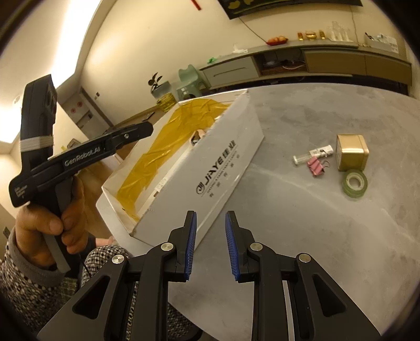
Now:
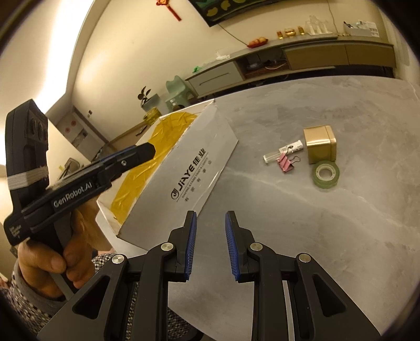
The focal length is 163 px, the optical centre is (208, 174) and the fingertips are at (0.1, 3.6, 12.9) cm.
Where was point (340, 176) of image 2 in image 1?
[368, 187]
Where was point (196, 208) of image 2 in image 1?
[217, 206]
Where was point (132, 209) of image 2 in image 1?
[151, 203]
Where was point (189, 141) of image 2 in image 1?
[221, 130]
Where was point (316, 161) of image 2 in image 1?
[347, 169]
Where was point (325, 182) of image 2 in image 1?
[354, 191]
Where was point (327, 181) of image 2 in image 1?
[357, 191]
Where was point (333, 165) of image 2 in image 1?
[362, 175]
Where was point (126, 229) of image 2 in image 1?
[141, 226]
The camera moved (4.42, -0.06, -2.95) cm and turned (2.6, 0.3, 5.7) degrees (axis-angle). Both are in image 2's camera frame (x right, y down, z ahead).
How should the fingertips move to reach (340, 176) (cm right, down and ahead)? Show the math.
Same point in image 1: (368, 187)
Lens distortion: too large to triangulate
Estimated depth ≈ 19.1 cm
Right of the camera ≈ 20.8 cm
Down from the camera ≈ 0.4 cm
Offset = (right, down, depth) − fingertips = (20.8, 0.4, 19.1) − (0.1, 3.6, 12.9) = (20.7, -3.2, 6.2) cm
Is that point where the fingertips would close? no
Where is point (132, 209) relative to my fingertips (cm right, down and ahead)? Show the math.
Same point in image 1: (151, 203)
Lens distortion: too large to triangulate
Estimated depth ≈ 20.5 cm
Right of the camera ≈ -10.5 cm
Down from the camera ≈ 4.9 cm
Offset = (right, down, depth) − fingertips = (-10.5, 4.9, 20.5) − (0.1, 3.6, 12.9) = (-10.6, 1.3, 7.6) cm
Is that point where the fingertips would close? no
